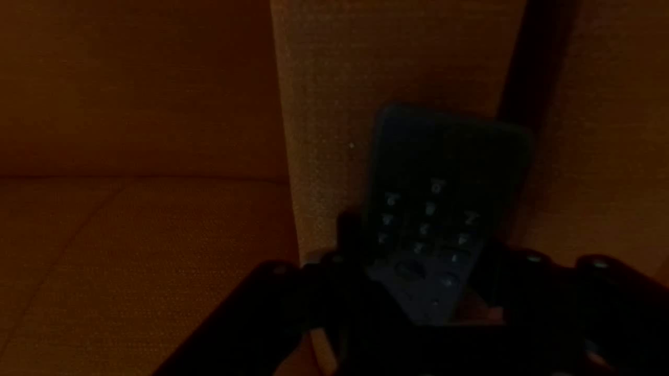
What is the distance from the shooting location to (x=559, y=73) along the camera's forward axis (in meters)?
0.130

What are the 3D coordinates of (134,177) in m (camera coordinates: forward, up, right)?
(0.388, 0.014, -0.205)

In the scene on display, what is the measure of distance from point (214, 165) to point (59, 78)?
6.05 inches

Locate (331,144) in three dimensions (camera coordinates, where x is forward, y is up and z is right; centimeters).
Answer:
(14.7, 1.8, -0.2)

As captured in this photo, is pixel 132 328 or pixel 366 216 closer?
pixel 366 216

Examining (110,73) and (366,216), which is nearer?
(366,216)

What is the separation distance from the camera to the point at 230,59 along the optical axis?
340 millimetres

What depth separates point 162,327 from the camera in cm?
26.7

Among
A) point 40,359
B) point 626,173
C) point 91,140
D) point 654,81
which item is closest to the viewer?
point 654,81

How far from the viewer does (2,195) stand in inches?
14.09

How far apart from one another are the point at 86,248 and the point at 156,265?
0.063 metres

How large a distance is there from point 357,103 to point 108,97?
315 mm

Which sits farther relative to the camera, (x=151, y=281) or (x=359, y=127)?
(x=151, y=281)

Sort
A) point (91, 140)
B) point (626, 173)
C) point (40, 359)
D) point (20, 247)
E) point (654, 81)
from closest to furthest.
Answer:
point (654, 81) < point (626, 173) < point (40, 359) < point (20, 247) < point (91, 140)

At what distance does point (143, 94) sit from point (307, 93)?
280 mm

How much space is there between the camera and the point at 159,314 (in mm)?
273

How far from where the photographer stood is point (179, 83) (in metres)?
0.349

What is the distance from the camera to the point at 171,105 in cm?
35.9

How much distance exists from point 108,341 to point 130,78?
0.224 meters

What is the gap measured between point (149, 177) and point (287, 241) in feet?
0.550

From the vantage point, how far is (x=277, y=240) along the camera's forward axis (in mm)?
330

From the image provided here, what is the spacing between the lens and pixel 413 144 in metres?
0.120

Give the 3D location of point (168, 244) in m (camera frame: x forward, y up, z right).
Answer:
(0.317, -0.044, -0.140)
